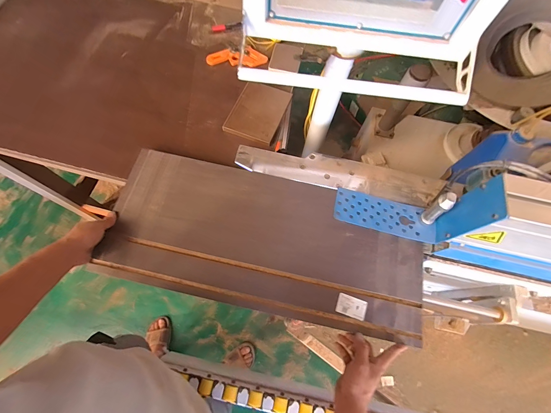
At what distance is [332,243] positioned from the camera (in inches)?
24.07

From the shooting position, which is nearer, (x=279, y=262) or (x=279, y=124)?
(x=279, y=262)

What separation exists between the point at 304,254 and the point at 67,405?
447 millimetres

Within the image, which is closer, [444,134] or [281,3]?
[281,3]

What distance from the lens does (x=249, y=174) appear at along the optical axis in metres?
0.665

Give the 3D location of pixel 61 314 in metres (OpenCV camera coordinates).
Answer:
(-1.028, 0.518, 1.276)

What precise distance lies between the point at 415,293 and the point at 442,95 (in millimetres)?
409

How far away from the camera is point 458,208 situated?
0.537 meters

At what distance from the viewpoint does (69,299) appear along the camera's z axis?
4.287 ft

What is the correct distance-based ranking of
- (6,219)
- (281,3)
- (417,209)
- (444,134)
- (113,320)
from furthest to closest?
1. (6,219)
2. (113,320)
3. (444,134)
4. (417,209)
5. (281,3)

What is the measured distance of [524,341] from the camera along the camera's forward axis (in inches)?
53.54

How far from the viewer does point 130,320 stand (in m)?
1.319

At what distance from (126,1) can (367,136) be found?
1057 mm

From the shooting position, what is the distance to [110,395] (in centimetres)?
31.3

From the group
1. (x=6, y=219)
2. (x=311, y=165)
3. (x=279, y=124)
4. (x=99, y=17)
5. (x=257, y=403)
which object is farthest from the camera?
(x=6, y=219)

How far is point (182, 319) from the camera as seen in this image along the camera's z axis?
4.418 feet

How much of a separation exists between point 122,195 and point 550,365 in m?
2.051

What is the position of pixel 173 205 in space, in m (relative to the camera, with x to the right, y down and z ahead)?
(-0.242, -0.003, 0.631)

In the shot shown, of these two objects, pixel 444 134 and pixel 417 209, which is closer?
pixel 417 209

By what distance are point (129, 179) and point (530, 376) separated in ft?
6.474

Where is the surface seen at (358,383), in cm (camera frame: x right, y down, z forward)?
(14.6, 31.2, 46.8)

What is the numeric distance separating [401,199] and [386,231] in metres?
0.129

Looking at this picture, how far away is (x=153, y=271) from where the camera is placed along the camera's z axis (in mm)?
577
